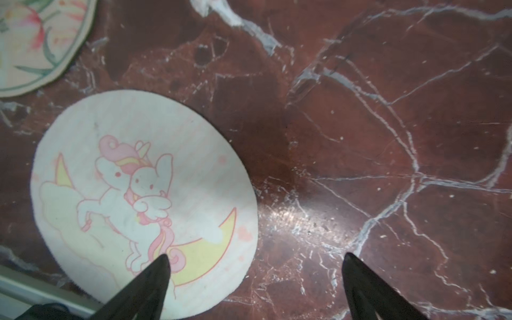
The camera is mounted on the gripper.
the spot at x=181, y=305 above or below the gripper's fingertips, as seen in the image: below
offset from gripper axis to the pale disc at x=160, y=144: 0.07 metres left, 0.04 metres up
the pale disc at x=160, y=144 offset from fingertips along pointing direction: 0.06 metres
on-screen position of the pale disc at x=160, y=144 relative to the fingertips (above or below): above
